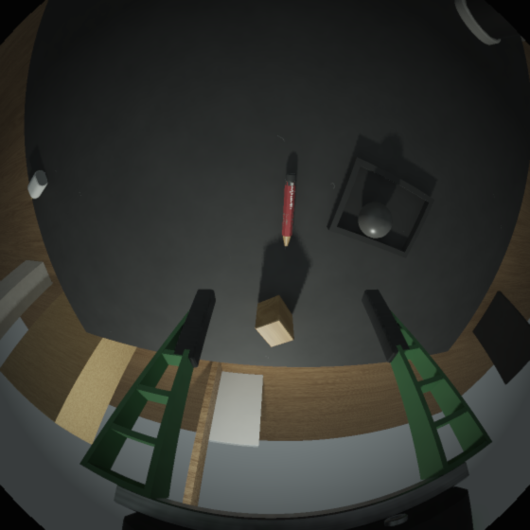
How far apart sideways are the gripper tips and the block, and in what direction? Answer in cm. Use a full sentence.
The sideways correction needed to align the end effector with the block is 0.2cm left.
gripper pushed 6cm where it points... still short of the pencil?
yes
Which way to the charger from the tool tip, left or right? Use a full sentence.
Relative to the end effector, the charger falls on the left.
What is the projected distance from the fingertips to the charger along the approach direction? Answer in cm. Use a full sentence.
Along the tool axis, the charger sits beyond the tool tip by 14.1cm.
Along the tool's pointing axis, how far past the tip is the block? Answer in cm. Use a full sentence.
The approach-axis offset between the TCP and the block is 10.0cm.
